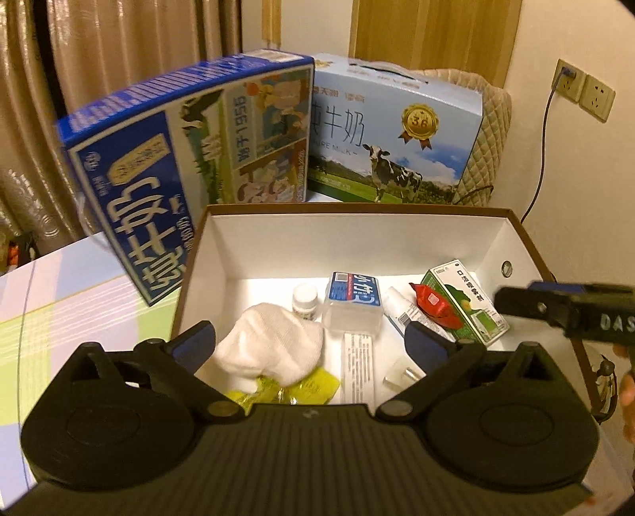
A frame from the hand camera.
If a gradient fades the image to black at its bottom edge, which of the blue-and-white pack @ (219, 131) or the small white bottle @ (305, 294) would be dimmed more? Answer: the small white bottle
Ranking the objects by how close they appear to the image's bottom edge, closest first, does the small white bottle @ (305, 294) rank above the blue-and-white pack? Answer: yes
